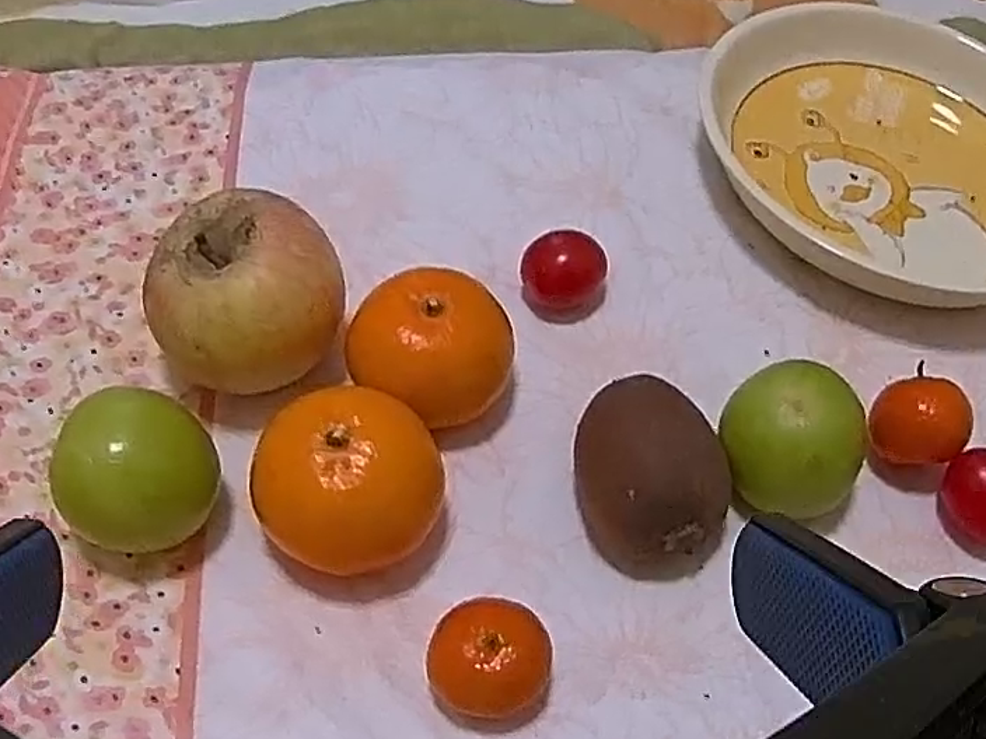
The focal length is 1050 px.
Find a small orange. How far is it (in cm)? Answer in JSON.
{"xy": [426, 338], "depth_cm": 35.8}
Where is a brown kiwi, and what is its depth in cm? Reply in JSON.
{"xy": [651, 470], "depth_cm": 32.6}
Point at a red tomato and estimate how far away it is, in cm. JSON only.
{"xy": [978, 496], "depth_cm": 32.5}
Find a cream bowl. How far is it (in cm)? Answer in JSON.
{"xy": [807, 35], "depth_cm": 50.3}
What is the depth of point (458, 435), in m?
0.380
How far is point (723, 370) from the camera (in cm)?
39.5
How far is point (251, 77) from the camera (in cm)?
52.7
